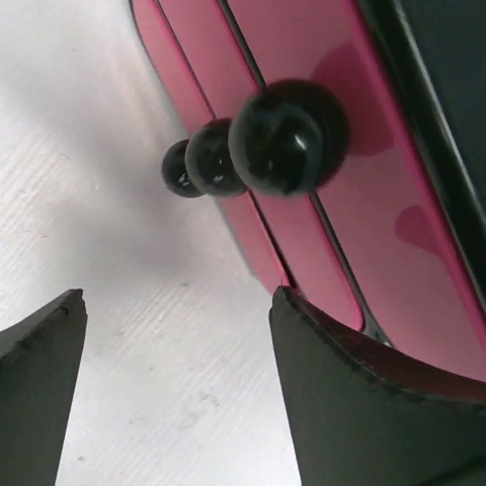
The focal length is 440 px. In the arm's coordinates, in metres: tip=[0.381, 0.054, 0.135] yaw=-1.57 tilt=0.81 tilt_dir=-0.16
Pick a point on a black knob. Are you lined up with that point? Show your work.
Black knob: pixel (290, 126)
Going straight down, the gripper lands at: (147, 260)
Gap right in the image ~ 0.021 m
Gap up in the image ~ 0.051 m
Image right, in the arm's axes = (cos(yaw), sin(yaw)) = (cos(-1.57), sin(-1.57)) = (0.001, -1.000)
Image up, in the arm's axes = (-sin(yaw), cos(yaw)) = (1.000, 0.001)
Move = gap right * image right + gap up * image up = 0.021 * (0.001, -1.000) + 0.051 * (1.000, 0.001) = (0.051, -0.021) m
Target = tip + move = (0.381, 0.054) + (0.051, -0.021) = (0.432, 0.033) m
Distance to move = sqrt(0.051**2 + (-0.021)**2) = 0.055 m
Lined up (within 0.02 m)? 0.055 >= 0.02, so no
